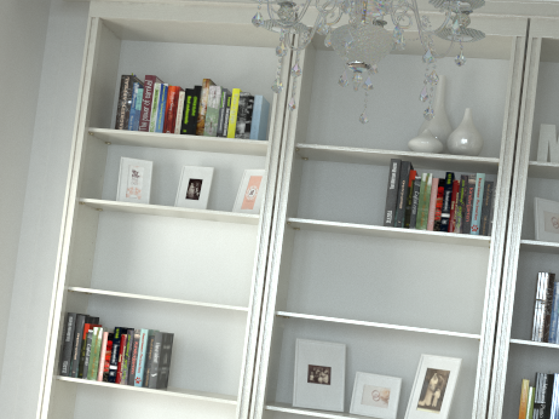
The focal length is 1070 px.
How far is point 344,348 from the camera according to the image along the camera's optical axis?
480cm

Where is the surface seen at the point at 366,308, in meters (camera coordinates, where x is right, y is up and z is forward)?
(0.39, -0.45, 4.89)

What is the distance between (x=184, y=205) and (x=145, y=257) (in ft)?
1.14

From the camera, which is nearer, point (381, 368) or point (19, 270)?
point (381, 368)

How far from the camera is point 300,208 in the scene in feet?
16.4

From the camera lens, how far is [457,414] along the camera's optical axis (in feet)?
15.6

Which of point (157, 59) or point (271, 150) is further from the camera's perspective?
point (157, 59)

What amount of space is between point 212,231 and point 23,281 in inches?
38.8

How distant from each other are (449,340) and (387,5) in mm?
2471

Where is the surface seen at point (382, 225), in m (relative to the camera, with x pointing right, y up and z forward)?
(0.47, -0.08, 4.92)

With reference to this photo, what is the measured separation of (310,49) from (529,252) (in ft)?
4.37

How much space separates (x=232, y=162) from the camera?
510 centimetres

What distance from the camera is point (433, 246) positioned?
487 centimetres

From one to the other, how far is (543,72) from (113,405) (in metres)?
2.50

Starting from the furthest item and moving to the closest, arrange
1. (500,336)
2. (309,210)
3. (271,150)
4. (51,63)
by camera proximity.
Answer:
(51,63) > (309,210) > (271,150) > (500,336)

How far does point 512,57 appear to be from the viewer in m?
4.53

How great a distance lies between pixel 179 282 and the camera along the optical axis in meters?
5.07

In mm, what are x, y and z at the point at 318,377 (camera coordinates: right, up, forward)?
(173, -740, 4732)

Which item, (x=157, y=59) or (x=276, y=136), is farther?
(x=157, y=59)

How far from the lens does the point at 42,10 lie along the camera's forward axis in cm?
530

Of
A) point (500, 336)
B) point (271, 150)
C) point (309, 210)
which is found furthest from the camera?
point (309, 210)

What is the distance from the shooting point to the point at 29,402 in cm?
513

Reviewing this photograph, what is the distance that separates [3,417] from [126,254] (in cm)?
101
